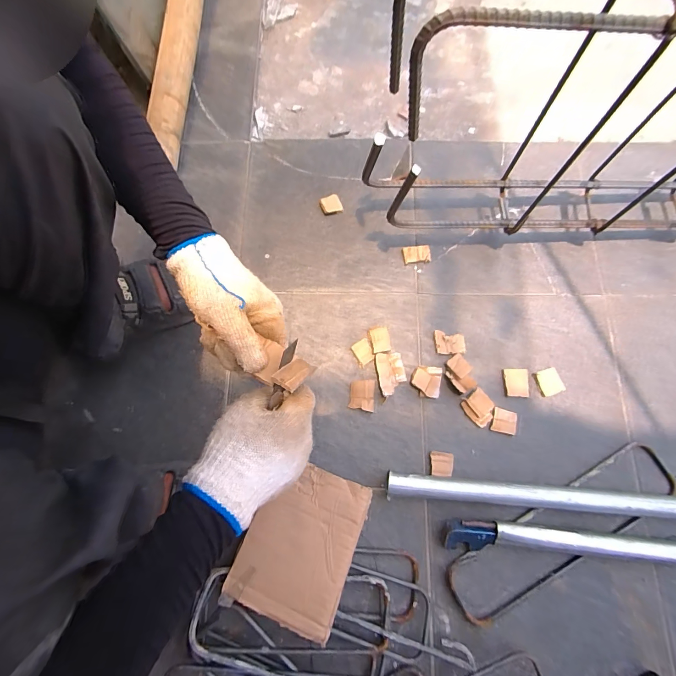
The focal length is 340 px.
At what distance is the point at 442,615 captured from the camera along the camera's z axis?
1.502 ft

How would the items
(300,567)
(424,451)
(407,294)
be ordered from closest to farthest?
(300,567) → (424,451) → (407,294)

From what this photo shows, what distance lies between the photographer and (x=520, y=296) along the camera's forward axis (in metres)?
0.56

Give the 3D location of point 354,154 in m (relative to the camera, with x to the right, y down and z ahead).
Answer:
(0.030, -0.337, 0.632)

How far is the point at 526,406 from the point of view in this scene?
20.41 inches

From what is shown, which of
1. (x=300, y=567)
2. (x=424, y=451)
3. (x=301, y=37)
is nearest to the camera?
(x=300, y=567)

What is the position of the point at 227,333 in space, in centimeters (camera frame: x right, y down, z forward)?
(-10.0, -0.4, 31.2)

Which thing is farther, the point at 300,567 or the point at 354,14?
the point at 354,14

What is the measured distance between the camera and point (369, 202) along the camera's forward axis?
60.6cm

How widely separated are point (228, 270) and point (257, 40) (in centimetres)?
64.3

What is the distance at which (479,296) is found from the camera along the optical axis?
1.836 feet

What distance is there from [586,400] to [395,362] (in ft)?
0.95

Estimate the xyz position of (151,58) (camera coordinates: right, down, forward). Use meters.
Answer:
(-0.329, -0.491, 0.607)

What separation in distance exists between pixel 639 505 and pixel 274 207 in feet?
2.28

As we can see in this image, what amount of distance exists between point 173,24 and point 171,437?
70.7 cm

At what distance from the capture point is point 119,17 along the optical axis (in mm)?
533

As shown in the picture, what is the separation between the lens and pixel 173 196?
1.016ft

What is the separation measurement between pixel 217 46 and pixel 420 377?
2.499 ft

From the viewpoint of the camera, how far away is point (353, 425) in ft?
1.71

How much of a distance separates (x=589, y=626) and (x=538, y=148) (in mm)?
746

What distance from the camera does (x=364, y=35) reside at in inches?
28.81

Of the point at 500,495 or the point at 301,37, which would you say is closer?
the point at 500,495

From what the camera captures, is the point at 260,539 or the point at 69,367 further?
the point at 69,367
